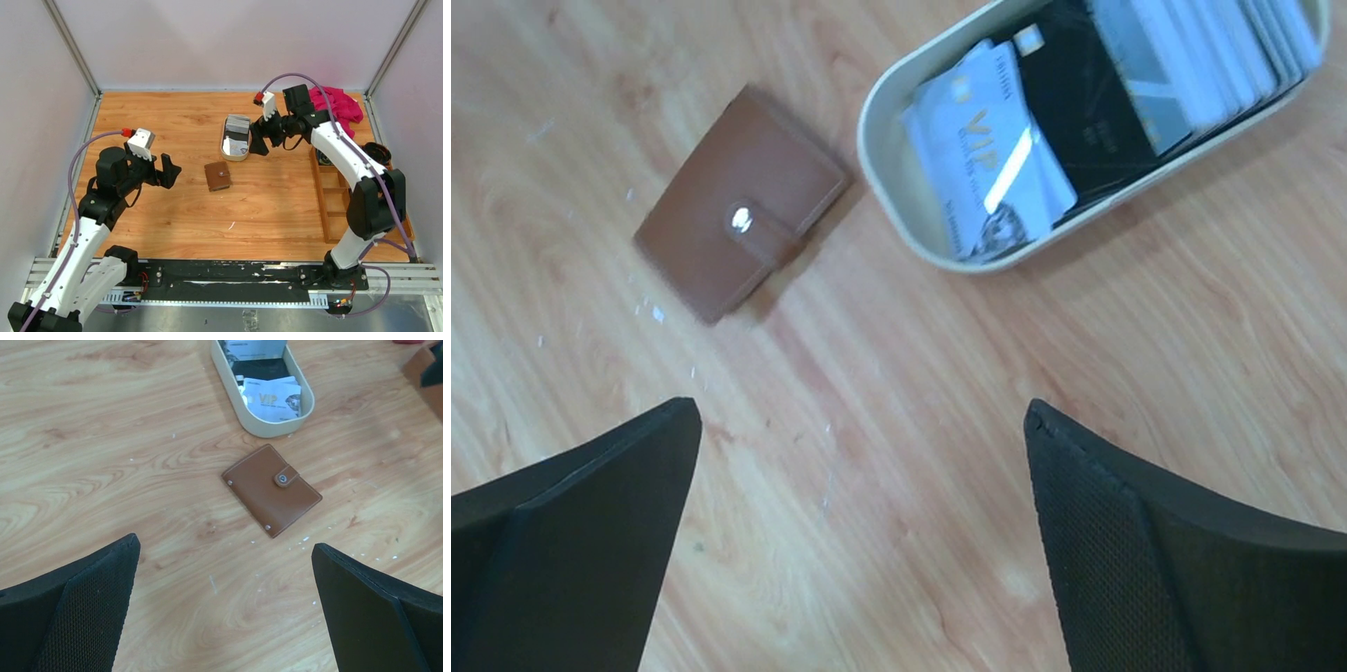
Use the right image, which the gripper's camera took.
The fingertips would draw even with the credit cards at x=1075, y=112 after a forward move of 16.1 cm.
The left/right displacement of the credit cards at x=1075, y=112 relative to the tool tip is 9.1 cm to the right.
